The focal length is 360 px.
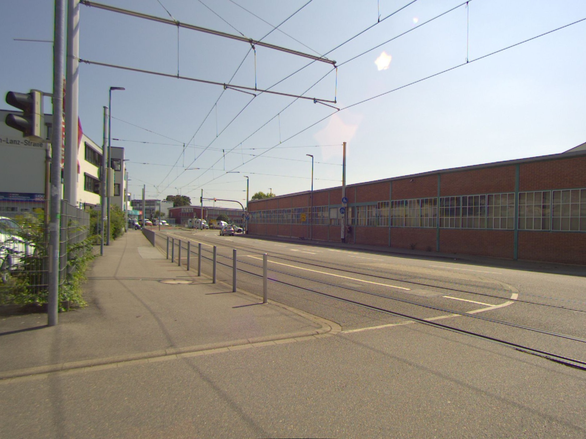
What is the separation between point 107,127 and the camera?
72.5 feet

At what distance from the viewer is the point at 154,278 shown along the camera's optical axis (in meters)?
8.92

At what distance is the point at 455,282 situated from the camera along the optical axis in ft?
31.2

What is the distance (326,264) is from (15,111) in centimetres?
1012

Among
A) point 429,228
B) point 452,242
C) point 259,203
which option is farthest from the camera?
point 259,203

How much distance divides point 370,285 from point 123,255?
34.5 ft

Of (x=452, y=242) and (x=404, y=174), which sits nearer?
(x=452, y=242)

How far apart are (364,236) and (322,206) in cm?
1105

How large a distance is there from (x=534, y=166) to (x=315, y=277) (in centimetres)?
1520

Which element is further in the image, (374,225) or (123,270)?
(374,225)

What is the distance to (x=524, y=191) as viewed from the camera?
19.2m

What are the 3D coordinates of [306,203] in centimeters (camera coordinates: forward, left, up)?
(4221, -162, 180)

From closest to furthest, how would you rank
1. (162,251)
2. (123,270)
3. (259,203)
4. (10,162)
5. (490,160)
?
1. (123,270)
2. (162,251)
3. (490,160)
4. (10,162)
5. (259,203)

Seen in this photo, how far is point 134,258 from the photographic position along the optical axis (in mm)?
13644

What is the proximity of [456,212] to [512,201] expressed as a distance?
402 centimetres

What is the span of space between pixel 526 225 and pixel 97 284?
65.7 ft

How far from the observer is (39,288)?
5.79m

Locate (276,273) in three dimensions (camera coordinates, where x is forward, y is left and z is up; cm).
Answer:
(1070, 48, -156)

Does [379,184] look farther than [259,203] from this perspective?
No

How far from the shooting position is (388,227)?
2835cm

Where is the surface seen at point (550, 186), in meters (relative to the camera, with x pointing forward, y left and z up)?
(17.94, -13.01, 1.59)

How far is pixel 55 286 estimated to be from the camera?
17.8 ft

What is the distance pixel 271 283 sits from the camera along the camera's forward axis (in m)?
9.00
